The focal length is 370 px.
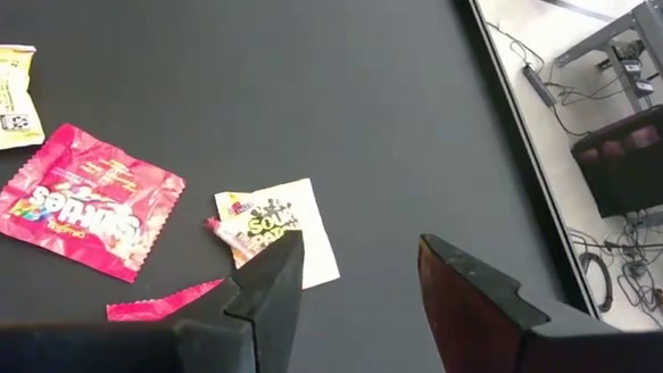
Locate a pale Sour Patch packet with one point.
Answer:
(272, 232)

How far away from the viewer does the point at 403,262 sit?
32.1 centimetres

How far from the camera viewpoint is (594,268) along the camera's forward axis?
6.214ft

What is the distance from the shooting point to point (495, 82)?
1.527ft

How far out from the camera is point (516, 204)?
16.62 inches

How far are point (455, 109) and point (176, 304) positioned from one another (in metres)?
0.347

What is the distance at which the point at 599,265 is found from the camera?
75.86 inches

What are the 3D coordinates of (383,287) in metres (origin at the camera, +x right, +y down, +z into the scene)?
(0.043, 0.083, 0.305)

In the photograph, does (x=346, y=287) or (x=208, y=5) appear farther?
(x=208, y=5)

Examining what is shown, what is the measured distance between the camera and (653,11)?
83.84 inches

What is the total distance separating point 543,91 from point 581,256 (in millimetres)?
998

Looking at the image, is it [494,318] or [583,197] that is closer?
[494,318]

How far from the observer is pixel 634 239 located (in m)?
2.161

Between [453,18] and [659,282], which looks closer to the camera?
[453,18]

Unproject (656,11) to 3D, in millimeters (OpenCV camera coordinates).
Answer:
(1903, -1022, 2133)

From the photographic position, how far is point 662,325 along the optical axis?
2.025m

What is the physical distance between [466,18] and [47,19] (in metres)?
0.460

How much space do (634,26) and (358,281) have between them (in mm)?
2843
